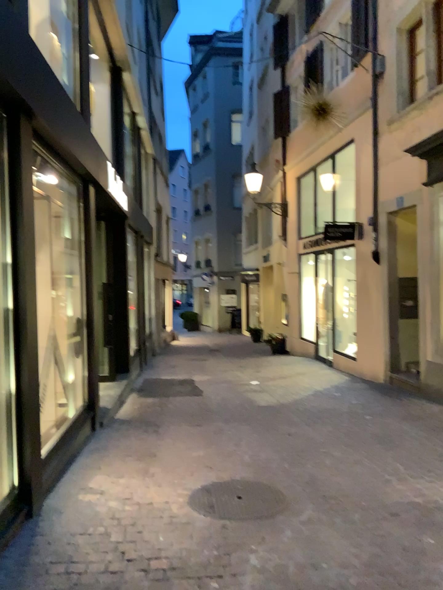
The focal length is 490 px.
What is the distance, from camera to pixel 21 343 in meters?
3.00

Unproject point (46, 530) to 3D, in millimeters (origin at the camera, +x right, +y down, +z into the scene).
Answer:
(-1014, 1406, 2854)

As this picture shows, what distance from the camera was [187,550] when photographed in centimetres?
264

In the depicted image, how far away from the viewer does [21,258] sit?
299 cm

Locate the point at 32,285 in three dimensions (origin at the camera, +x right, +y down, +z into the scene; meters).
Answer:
(-1.17, -0.02, 3.06)

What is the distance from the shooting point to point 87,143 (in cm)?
396

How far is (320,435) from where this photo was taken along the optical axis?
471 cm

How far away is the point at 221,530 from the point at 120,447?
1.81 m

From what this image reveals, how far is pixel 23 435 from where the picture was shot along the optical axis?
2.99m

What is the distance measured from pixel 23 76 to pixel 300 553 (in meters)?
2.98

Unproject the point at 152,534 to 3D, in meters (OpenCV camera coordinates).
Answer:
(-0.39, 1.42, 2.83)

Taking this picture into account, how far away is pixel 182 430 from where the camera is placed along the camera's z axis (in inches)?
193

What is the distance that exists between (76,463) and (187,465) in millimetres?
899

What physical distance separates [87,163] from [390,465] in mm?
3481

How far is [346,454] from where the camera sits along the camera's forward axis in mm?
4250

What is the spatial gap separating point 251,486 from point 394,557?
1.17 metres

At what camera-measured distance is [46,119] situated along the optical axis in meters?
3.27
